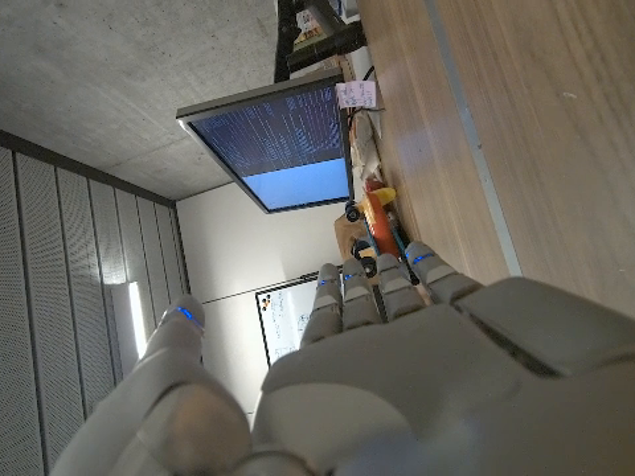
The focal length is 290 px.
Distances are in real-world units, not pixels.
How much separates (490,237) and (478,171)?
0.055 metres

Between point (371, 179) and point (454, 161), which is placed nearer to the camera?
point (454, 161)

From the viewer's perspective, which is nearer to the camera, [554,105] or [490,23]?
[554,105]

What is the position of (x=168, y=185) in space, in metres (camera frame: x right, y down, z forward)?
(-1.175, -0.375, 2.222)

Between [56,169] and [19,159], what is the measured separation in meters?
0.175

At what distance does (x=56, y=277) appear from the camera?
1329 mm

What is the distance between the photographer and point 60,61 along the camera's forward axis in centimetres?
107.3

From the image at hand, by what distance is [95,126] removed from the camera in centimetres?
142.5

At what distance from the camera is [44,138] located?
1383 millimetres

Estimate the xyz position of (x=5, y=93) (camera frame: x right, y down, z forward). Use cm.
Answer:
(-127.0, -54.2, 110.7)

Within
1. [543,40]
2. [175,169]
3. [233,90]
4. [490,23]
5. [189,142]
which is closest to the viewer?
[543,40]

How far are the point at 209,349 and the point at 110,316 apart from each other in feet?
2.932

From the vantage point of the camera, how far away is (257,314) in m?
2.297

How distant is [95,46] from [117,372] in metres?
1.464

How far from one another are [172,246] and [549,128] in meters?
2.530

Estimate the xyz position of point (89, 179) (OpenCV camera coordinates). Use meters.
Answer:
(-1.394, -0.329, 1.682)

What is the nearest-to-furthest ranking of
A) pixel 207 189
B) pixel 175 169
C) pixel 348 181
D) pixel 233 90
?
pixel 348 181
pixel 233 90
pixel 175 169
pixel 207 189

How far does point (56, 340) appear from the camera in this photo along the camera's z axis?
1249mm

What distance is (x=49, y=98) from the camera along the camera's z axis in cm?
119.7

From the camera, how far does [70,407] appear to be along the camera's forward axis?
1.234 m

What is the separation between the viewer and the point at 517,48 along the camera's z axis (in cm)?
19.2

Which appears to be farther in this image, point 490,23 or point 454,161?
point 454,161

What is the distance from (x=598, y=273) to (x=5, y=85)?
1751 millimetres
